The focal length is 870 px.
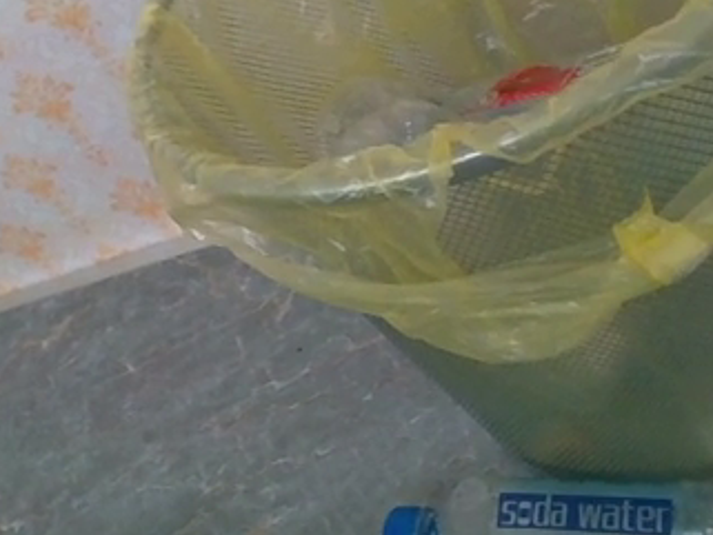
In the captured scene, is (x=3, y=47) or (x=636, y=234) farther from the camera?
(x=3, y=47)

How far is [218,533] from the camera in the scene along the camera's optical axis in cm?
54.2

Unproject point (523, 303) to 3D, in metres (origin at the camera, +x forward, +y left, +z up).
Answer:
(0.241, -0.045, -0.009)

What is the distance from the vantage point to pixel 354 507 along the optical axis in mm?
508

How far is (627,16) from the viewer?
0.440 metres

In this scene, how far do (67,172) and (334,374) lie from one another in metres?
0.306

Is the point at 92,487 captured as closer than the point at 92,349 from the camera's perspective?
Yes

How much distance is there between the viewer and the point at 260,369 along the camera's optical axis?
60.3 cm

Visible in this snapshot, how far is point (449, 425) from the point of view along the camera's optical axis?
20.05 inches

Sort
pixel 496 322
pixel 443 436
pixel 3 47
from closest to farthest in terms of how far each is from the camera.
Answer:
pixel 496 322
pixel 443 436
pixel 3 47

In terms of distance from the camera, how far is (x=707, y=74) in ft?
0.667

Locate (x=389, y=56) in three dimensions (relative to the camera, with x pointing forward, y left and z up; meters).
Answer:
(0.449, -0.017, 0.111)

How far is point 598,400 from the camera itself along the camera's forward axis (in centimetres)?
35.5

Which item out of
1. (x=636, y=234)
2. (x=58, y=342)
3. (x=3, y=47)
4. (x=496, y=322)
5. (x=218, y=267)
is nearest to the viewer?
(x=636, y=234)

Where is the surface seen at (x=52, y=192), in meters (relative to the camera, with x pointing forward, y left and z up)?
(0.732, 0.263, 0.065)

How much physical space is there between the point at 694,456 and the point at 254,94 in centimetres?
24.9

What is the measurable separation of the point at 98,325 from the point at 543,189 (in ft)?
1.863

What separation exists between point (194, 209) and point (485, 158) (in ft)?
0.354

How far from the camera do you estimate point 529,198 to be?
222mm

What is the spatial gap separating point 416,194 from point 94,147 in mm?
525

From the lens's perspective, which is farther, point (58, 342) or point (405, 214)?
point (58, 342)

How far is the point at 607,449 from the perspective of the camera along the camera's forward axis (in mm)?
392

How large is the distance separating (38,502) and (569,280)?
0.519m
